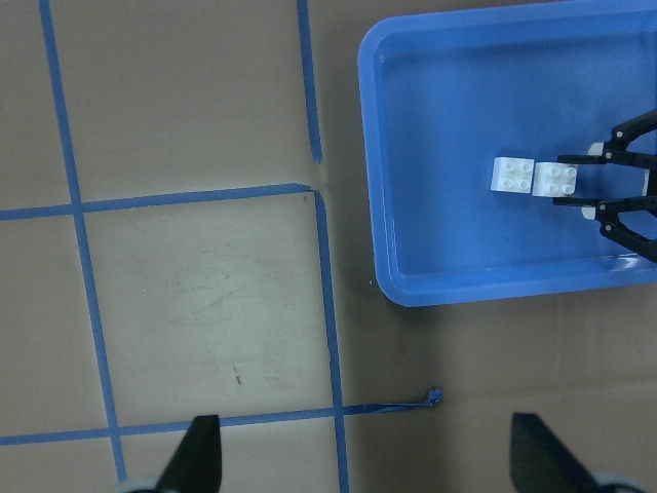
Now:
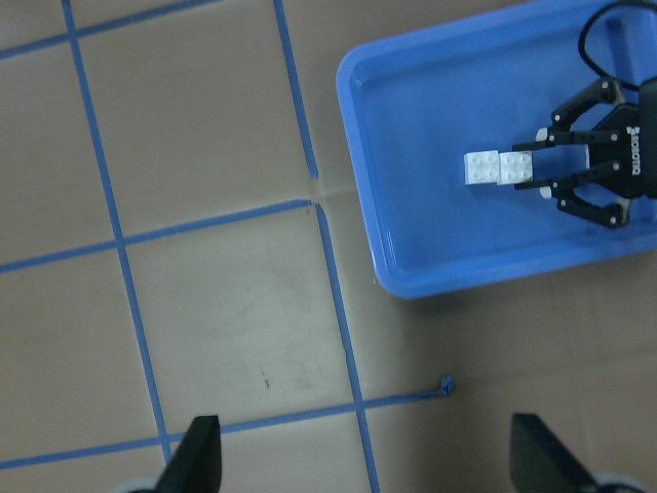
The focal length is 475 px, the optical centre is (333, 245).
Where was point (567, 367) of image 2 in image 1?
[557, 388]
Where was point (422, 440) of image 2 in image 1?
[400, 451]
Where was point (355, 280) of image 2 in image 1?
[350, 279]
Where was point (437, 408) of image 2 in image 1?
[421, 420]
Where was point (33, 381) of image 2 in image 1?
out of view
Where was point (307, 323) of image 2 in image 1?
[291, 320]
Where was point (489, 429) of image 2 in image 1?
[470, 445]
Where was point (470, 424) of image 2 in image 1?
[452, 438]
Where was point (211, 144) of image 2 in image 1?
[199, 103]
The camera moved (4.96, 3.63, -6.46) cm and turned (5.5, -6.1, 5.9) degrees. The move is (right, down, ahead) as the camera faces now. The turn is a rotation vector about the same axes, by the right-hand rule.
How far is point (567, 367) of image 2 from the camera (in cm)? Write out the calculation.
Same point in image 1: (557, 388)
Lens distortion: small
With the camera's turn undone = (557, 388) rotated by (-5.5, 6.1, -5.9) degrees = (649, 421)
Parallax in x = 649 - 567 = 82 px
Pixels from centre = 649 - 333 = 316 px
Depth = (focal length * move right - pixels from centre * move ahead) / parallax = (475 * 4.96 - 316 * (-6.46)) / 82 = (2356 - (-2041.36)) / 82 = 4397.36 / 82 = 53.6 cm
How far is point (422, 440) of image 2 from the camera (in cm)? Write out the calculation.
Same point in image 1: (400, 451)
Lens distortion: small
With the camera's turn undone = (400, 451) rotated by (-5.5, 6.1, -5.9) degrees = (482, 502)
Parallax in y = 502 - 440 = 62 px
Pixels from centre = 502 - 245 = 257 px
Depth = (focal length * move down - pixels from centre * move ahead) / parallax = (475 * 3.63 - 257 * (-6.46)) / 62 = (1724.25 - (-1660.22)) / 62 = 3384.47 / 62 = 54.6 cm
